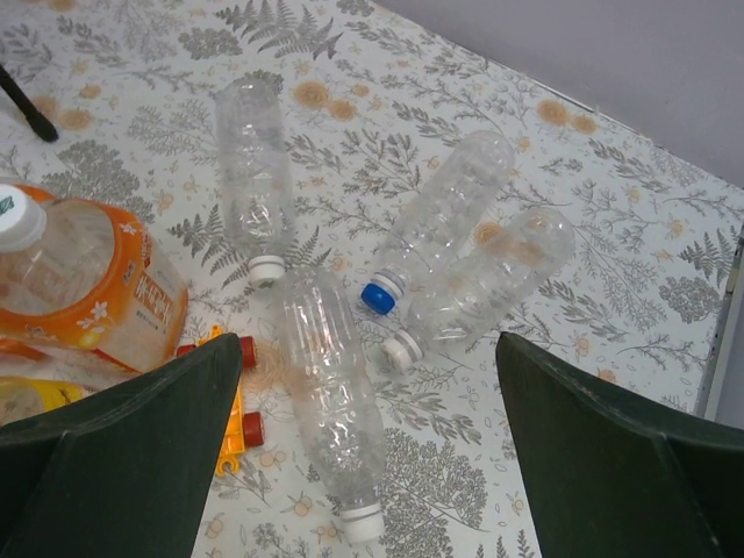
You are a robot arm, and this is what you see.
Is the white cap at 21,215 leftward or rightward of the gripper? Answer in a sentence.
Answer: To center on the white cap at 21,215, the arm must translate left.
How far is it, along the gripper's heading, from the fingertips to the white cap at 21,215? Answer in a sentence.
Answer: In the gripper's forward direction, the gap from the tips to the white cap at 21,215 measures 84 millimeters.
